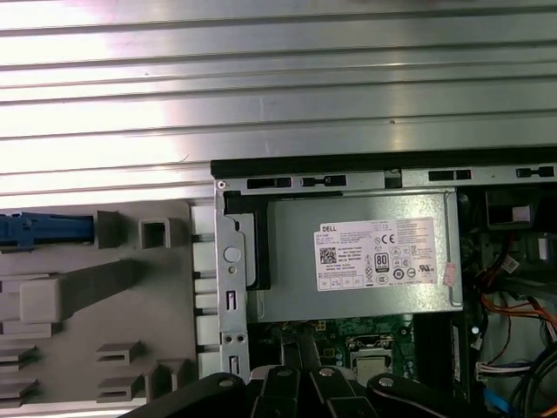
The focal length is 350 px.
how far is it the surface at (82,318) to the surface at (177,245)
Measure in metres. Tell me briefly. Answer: roughly 0.133 m
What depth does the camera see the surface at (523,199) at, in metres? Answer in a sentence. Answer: It's 0.223 m away.
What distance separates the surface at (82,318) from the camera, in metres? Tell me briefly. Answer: Looks like 0.363 m.
